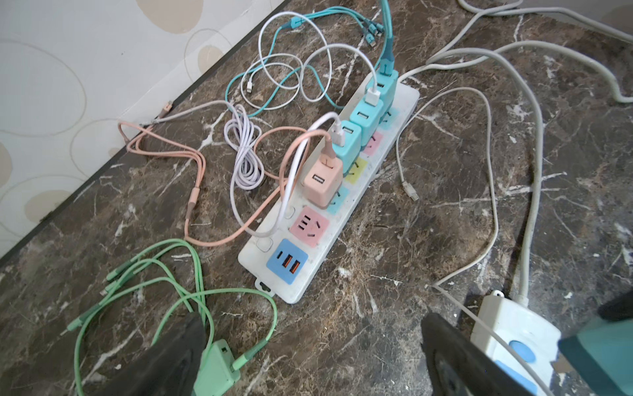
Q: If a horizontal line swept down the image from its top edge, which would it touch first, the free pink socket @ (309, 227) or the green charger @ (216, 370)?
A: The free pink socket
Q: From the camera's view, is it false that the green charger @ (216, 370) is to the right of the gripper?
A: Yes
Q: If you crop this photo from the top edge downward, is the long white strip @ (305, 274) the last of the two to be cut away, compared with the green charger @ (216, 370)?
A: No
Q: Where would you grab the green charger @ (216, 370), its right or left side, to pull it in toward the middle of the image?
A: Right
